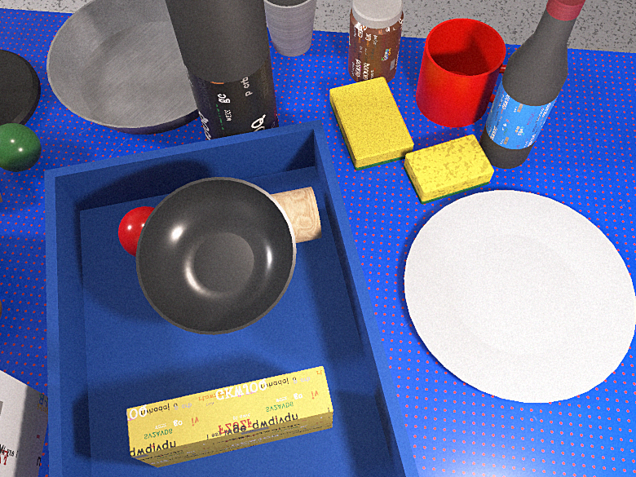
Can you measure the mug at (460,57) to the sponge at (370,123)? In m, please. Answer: 0.153
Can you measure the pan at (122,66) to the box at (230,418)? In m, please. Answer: 0.514
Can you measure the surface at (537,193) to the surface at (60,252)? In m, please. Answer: 0.528
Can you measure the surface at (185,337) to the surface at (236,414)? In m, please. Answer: 0.149
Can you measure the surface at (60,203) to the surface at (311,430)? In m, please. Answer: 0.350
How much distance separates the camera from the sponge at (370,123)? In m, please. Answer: 0.732
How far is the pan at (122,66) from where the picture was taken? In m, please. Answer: 0.809
